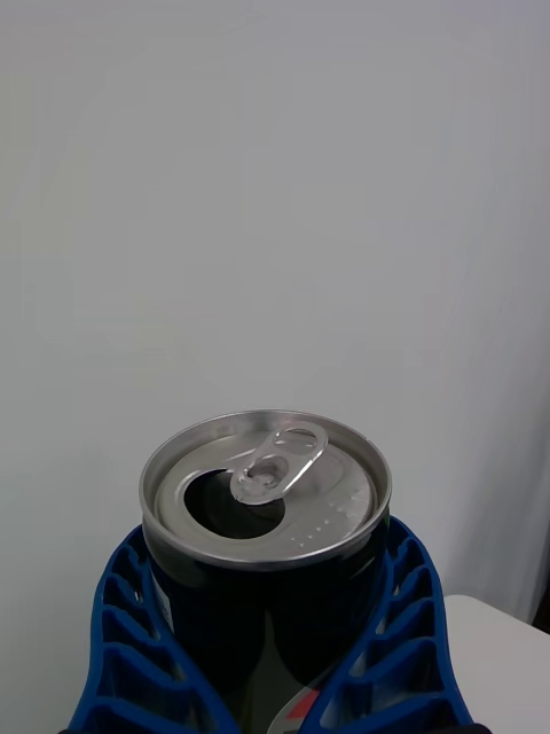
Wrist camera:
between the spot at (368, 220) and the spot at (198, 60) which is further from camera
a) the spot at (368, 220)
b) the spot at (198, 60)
a
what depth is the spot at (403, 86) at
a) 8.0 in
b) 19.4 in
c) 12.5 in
c
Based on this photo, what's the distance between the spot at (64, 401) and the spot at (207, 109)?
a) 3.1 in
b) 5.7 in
b
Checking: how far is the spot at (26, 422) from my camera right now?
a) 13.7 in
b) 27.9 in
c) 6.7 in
c
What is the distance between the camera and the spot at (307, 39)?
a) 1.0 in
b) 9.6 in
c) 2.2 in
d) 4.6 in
b
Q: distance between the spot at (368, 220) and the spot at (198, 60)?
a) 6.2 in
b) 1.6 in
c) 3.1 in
a
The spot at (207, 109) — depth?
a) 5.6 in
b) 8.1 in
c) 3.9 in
b
